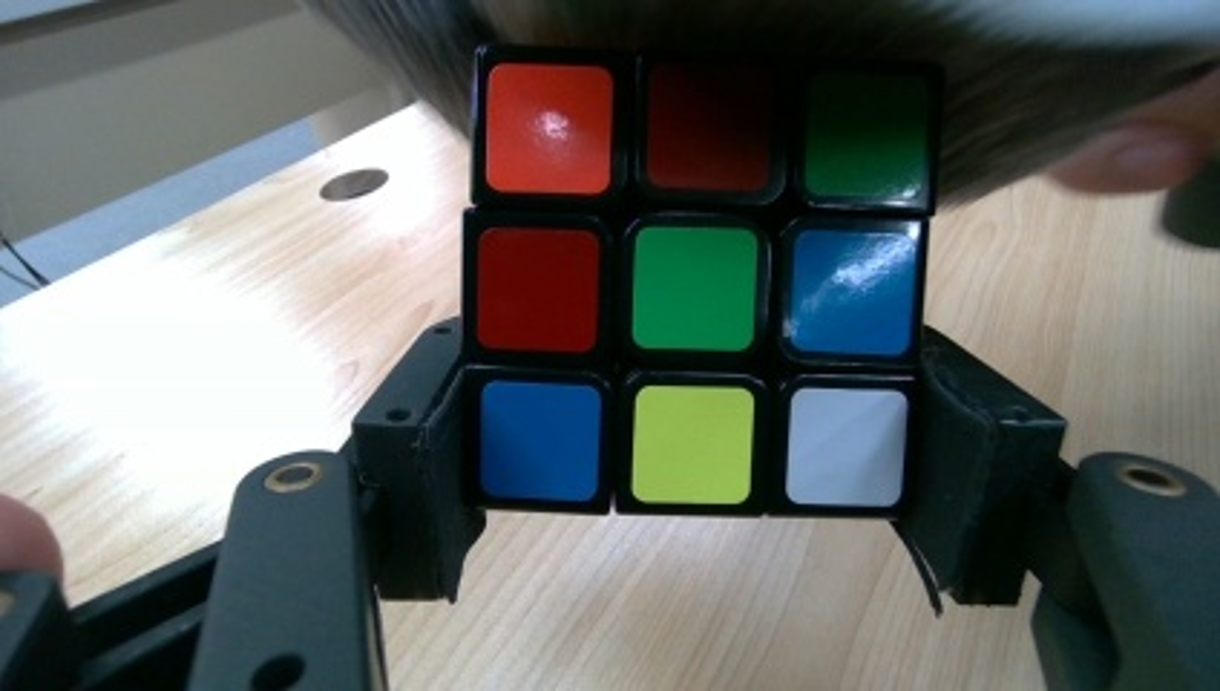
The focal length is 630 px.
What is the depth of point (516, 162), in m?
0.08
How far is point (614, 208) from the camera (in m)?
0.08
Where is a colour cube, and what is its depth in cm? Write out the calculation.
Location: (706, 194)
Edges: (464, 275), (921, 298)
Size in the image = √((921 - 464)² + (298 - 275)²) = 458 px
Real size ≈ 6.0 cm
Distance from the camera = focal length × real size / size in the image = 630 × 6.0 / 458 = 8.3 cm
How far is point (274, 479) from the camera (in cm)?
7.1
